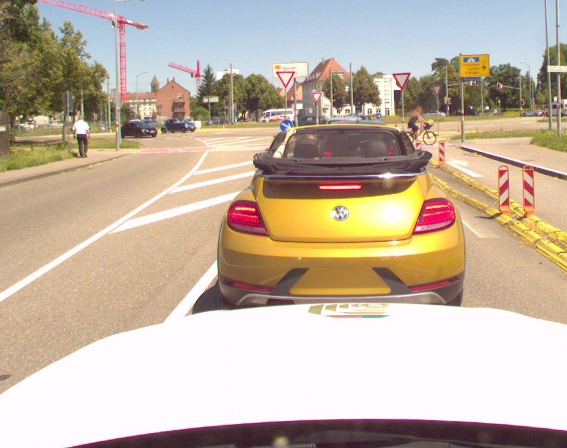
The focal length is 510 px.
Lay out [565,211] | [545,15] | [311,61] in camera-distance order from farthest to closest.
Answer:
1. [545,15]
2. [311,61]
3. [565,211]

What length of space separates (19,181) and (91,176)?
1851mm

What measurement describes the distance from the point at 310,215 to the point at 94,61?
36.9m

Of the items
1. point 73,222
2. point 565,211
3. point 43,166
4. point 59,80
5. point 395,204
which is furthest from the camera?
point 59,80

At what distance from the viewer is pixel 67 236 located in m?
7.50

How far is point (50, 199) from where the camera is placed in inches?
453

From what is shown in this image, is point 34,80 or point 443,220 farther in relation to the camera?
point 34,80

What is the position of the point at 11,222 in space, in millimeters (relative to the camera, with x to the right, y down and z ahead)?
(-4311, -113, 8970)

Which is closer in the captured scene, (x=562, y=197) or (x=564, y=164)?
(x=562, y=197)

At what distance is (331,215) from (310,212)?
164mm

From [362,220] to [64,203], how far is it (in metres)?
8.70

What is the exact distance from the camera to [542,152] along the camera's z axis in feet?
51.2

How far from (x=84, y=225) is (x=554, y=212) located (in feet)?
23.1

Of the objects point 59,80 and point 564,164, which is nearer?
point 564,164

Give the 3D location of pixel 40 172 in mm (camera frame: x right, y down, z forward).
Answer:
(-7760, -1803, 17542)

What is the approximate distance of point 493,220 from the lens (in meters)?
7.06

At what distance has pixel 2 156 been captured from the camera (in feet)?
62.8

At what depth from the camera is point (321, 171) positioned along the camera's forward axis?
377 centimetres

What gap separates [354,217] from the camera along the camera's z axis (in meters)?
3.45

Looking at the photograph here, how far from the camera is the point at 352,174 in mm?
3718

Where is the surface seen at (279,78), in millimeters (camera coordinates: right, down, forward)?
(-146, -7213, 24791)

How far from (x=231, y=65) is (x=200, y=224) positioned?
65.8 metres

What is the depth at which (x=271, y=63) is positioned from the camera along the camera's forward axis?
24.4 meters
